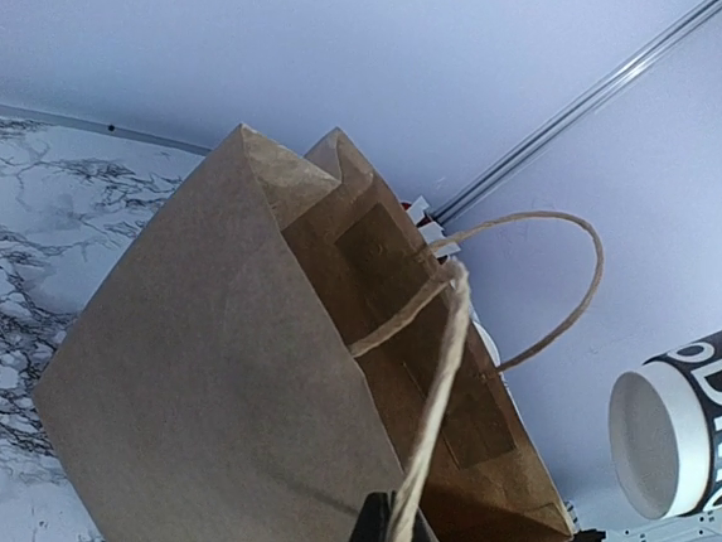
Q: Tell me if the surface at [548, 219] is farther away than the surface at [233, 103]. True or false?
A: True.
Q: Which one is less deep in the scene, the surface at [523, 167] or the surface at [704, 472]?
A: The surface at [704, 472].
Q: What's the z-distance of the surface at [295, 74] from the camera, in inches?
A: 22.6 in.
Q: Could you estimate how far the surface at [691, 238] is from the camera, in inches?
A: 24.4 in.
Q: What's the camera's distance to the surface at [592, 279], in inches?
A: 30.0 in.
